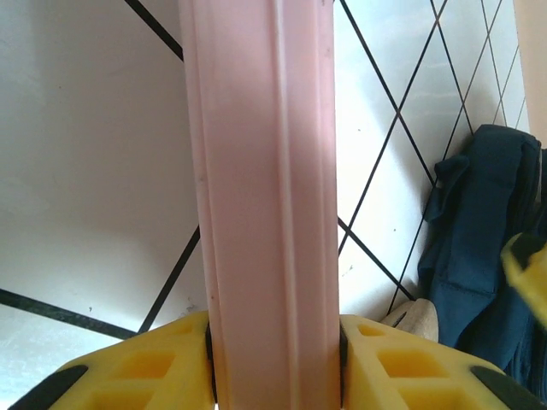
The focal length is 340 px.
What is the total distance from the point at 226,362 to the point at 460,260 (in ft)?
0.865

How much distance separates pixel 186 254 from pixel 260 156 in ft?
0.280

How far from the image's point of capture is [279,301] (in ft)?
0.232

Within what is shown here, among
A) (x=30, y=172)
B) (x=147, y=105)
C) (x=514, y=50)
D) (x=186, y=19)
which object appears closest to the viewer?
(x=186, y=19)

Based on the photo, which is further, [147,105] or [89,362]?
[147,105]

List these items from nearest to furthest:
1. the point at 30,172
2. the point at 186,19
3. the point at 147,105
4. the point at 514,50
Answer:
the point at 186,19 → the point at 30,172 → the point at 147,105 → the point at 514,50

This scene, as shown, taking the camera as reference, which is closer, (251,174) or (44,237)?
(251,174)

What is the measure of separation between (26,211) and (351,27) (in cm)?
18.9

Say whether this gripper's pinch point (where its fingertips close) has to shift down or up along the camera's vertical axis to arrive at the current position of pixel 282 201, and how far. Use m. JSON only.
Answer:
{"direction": "up", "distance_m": 0.035}

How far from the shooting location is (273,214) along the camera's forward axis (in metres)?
0.068

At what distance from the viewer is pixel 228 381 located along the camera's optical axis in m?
0.075

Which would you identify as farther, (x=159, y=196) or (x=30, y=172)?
(x=159, y=196)

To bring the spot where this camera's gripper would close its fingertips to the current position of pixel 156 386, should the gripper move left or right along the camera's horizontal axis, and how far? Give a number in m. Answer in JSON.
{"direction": "left", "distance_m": 0.021}

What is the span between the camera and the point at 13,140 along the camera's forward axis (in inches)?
3.77

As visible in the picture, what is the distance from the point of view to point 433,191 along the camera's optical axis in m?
0.306

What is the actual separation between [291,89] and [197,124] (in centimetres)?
1.9

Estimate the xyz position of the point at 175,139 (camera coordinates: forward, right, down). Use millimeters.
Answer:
(130, -37, -26)

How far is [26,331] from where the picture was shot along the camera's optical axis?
0.103 meters

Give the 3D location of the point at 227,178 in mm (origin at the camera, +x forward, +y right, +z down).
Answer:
(67, -9, -6)

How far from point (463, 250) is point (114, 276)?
0.266 meters

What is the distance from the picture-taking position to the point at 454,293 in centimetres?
28.5

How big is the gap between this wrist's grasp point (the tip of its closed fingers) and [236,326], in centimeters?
2.5

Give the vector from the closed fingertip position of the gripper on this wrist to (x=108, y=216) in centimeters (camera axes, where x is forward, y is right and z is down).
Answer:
(2.3, -5.8, -3.1)

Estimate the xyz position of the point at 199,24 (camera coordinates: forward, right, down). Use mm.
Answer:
(63, -14, -34)

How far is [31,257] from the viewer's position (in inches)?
4.02

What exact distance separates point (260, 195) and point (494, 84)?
0.456 metres

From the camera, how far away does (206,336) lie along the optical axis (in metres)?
0.078
